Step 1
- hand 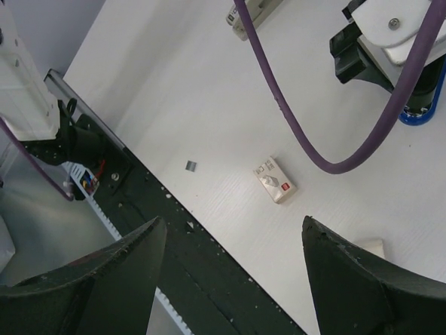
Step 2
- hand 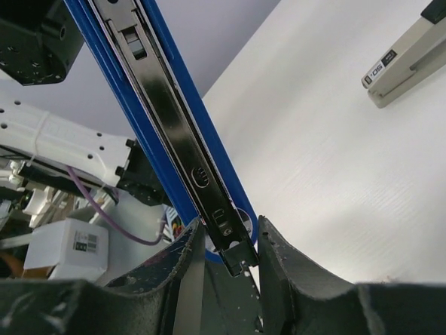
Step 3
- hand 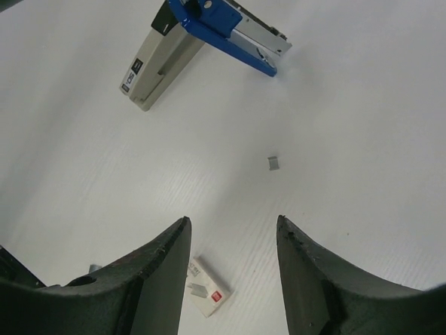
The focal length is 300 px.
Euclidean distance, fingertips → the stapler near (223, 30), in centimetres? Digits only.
16.7
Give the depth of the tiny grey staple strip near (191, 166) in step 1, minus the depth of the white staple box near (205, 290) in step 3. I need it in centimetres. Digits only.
15.8
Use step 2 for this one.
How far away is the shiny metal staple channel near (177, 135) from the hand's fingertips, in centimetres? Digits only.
5.3
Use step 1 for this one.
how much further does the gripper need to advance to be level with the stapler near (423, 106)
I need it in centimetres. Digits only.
16.2
